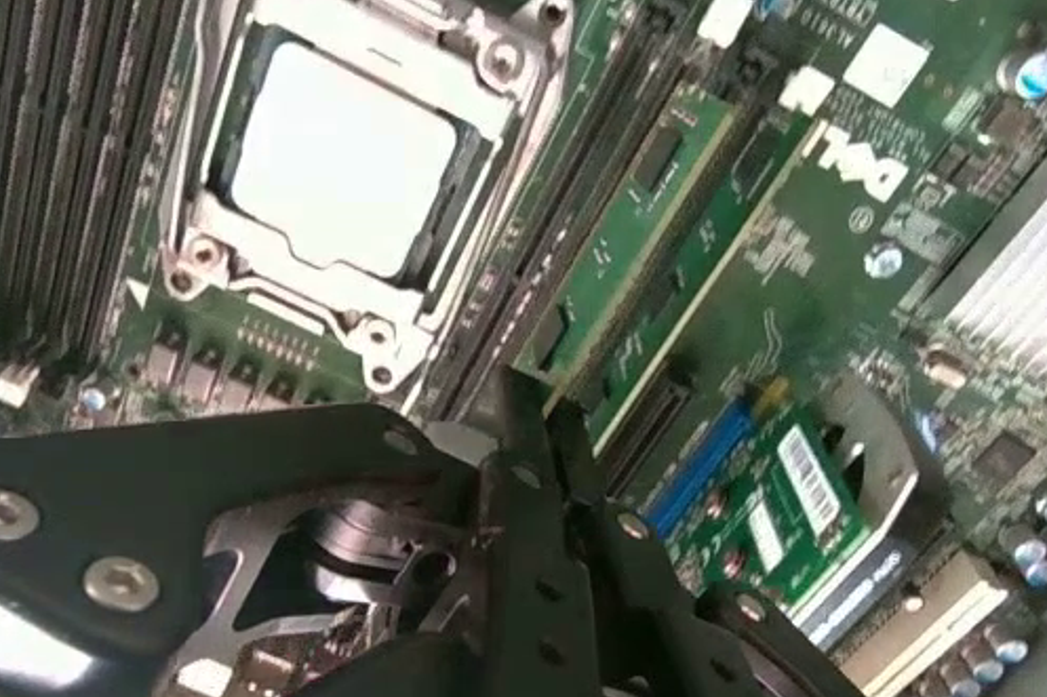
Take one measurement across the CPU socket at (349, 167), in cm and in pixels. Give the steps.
True size ≈ 7.7 cm
Edges: (181, 137), (513, 198)
Size in the image = √((513 - 181)² + (198 - 137)²) = 338 px
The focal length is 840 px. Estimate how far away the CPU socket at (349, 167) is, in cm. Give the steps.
Depth = focal length · true size / size in the image = 840 · 7.7 / 338 = 19.1 cm
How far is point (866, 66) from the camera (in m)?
0.171
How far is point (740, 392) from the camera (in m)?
0.213
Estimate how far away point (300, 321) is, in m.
0.210
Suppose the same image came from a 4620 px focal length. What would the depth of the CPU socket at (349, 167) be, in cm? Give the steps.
Depth = focal length · true size / size in the image = 4620 · 7.7 / 338 = 105.2 cm
